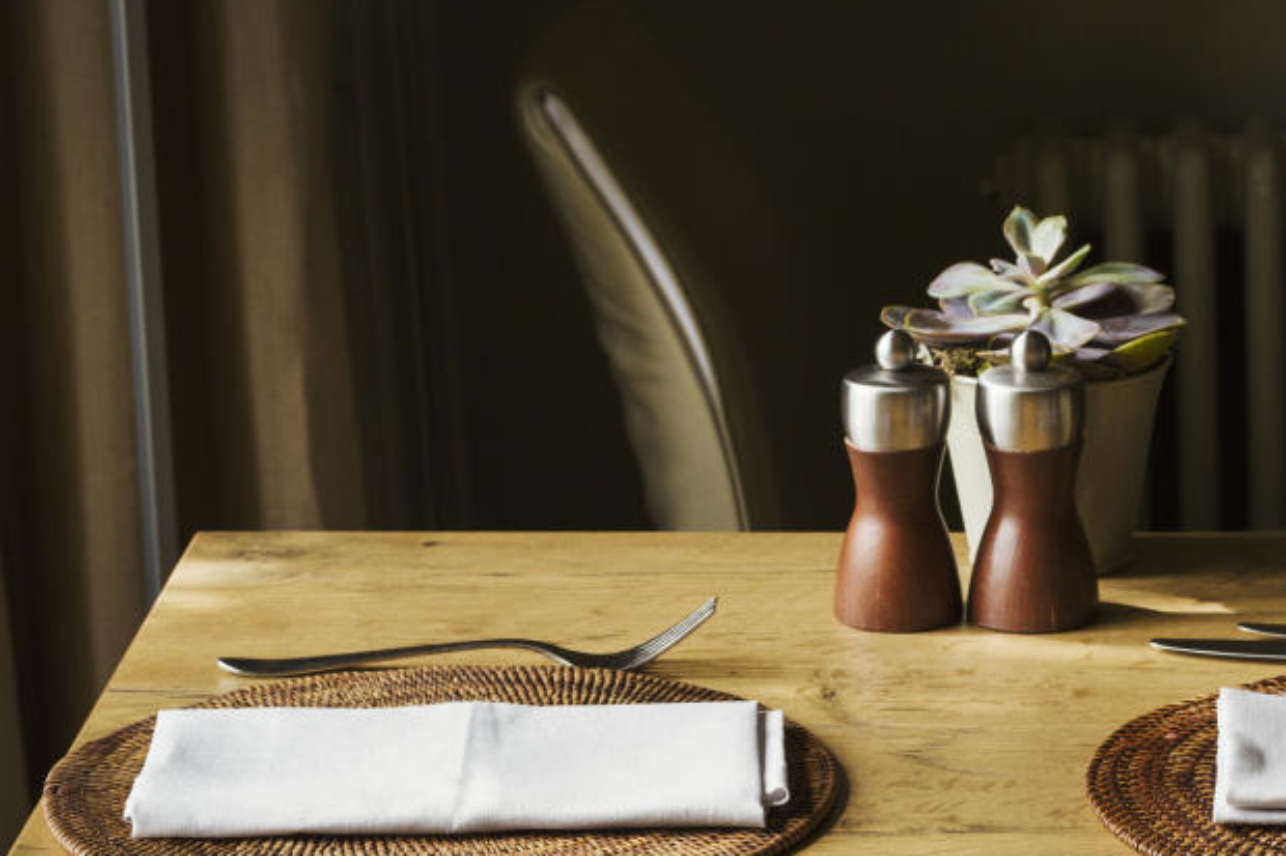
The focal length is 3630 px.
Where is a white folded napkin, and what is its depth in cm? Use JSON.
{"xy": [461, 772], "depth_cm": 138.2}
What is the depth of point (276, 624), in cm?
157.9
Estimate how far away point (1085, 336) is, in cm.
154.6
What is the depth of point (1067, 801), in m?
1.383
